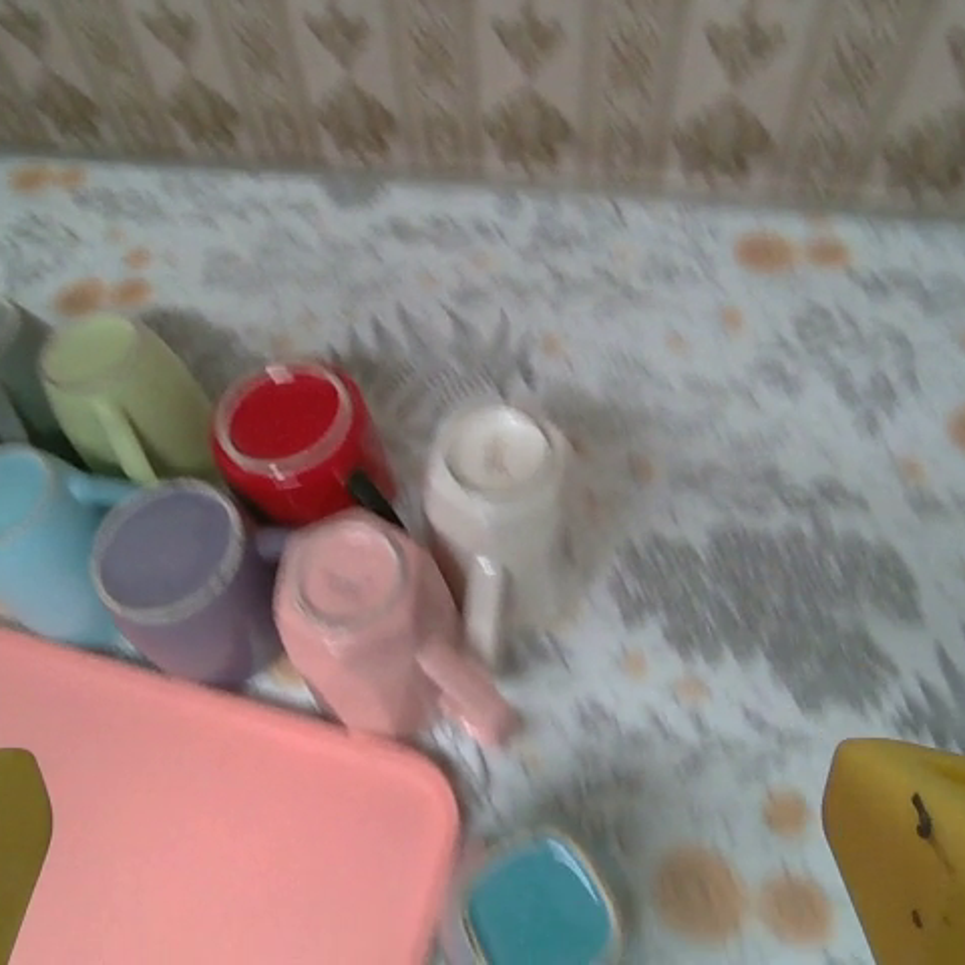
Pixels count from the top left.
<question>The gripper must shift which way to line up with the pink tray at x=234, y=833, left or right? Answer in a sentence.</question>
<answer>Pretty sure it's left.</answer>
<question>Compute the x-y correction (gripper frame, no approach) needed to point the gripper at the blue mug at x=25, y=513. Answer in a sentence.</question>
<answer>Move 18.7 cm to the left and 9.6 cm down.</answer>
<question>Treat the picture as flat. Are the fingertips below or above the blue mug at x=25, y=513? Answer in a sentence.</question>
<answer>The fingertips appear below the blue mug at x=25, y=513 in the picture.</answer>
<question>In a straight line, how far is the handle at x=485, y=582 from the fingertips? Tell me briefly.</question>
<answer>25.6 cm from the fingertips.</answer>
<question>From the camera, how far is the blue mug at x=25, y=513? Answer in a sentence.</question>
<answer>The depth is 36.6 cm.</answer>
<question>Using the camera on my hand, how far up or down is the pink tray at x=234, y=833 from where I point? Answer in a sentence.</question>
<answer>Shift 23.9 cm down to line up.</answer>
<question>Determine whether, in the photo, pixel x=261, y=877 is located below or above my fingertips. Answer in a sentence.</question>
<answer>Pixel x=261, y=877 appears below the fingertips in the photo.</answer>
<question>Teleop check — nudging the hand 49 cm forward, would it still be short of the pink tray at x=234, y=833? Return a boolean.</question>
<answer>false</answer>
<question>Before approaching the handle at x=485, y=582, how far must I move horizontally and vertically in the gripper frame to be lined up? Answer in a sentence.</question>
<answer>In the tool frame, pointing the fingers straight at the handle at x=485, y=582 calls for a shift of 2.7 cm to the right and 11.6 cm down.</answer>
